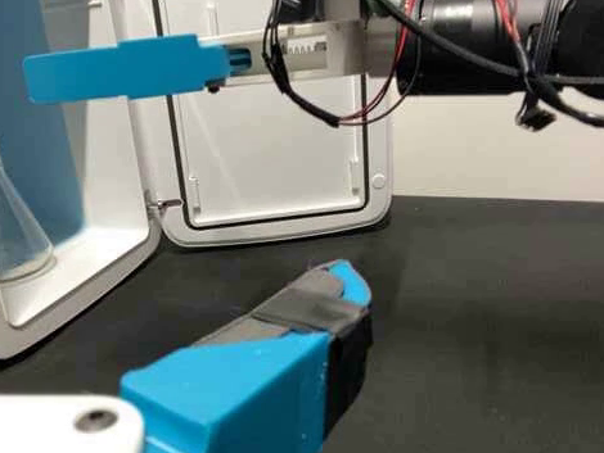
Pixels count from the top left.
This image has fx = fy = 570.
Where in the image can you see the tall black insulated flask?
I don't see any tall black insulated flask in this image.

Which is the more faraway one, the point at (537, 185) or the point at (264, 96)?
The point at (537, 185) is further.

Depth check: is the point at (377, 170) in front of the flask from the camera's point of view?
no

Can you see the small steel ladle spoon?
no

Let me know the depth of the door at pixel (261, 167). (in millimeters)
Roughly 636 millimeters from the viewpoint.

